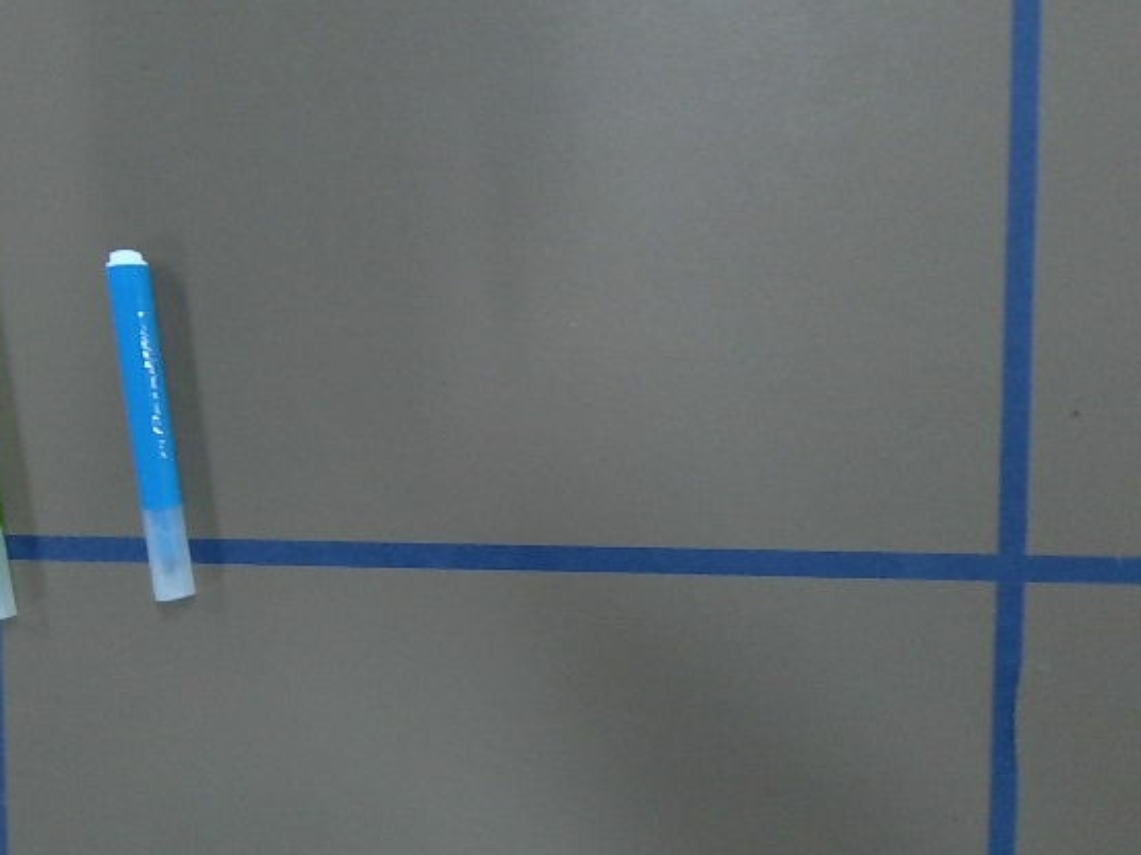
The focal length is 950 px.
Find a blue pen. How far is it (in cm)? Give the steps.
Pixel: (129, 269)
Edge pixels: (125, 251), (175, 596)
Size in the image = √((175 − 125)² + (596 − 251)²) = 349 px
Real size ≈ 13.3 cm
Distance from the camera = focal length × real size ÷ size in the image = 950 × 13.3 ÷ 349 = 36.2 cm
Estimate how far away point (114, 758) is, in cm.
38.4
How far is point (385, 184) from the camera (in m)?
0.36
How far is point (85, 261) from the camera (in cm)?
37.4
